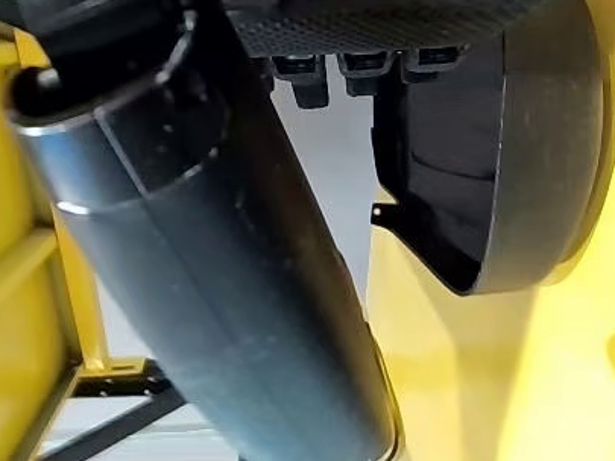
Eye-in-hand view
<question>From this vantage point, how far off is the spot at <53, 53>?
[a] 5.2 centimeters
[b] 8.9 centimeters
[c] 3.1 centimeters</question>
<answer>a</answer>
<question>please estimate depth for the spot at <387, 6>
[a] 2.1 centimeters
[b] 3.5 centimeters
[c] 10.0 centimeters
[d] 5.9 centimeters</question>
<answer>d</answer>
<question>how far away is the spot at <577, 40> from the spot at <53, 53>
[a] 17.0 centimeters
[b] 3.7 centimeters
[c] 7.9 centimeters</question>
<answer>a</answer>
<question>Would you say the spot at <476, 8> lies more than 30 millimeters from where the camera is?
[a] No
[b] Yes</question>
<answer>b</answer>
